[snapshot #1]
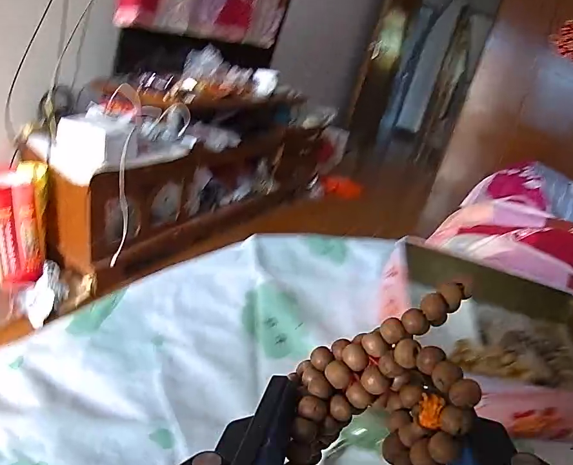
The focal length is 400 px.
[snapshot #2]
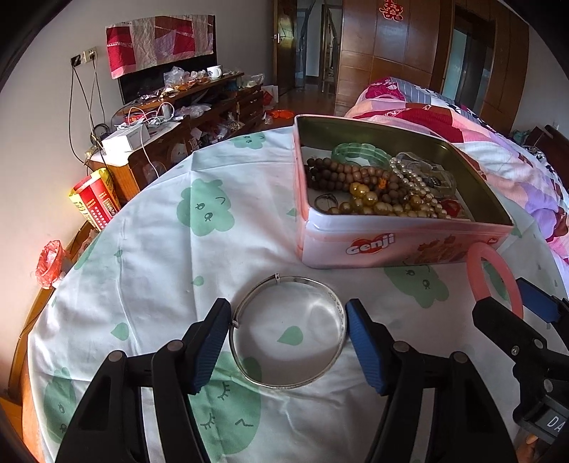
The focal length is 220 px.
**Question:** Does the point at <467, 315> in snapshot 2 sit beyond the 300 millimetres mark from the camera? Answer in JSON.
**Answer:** {"estimate": false}

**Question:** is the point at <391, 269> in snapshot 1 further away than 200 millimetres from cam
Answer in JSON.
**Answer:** {"estimate": true}

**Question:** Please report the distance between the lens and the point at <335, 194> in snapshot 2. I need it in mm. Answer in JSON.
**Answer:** {"estimate_mm": 177}

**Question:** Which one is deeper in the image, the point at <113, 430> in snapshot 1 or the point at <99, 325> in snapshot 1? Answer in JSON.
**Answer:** {"estimate": "point at <99, 325> in snapshot 1"}

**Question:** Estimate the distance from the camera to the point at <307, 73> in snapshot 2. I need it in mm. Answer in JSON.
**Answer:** {"estimate_mm": 3164}

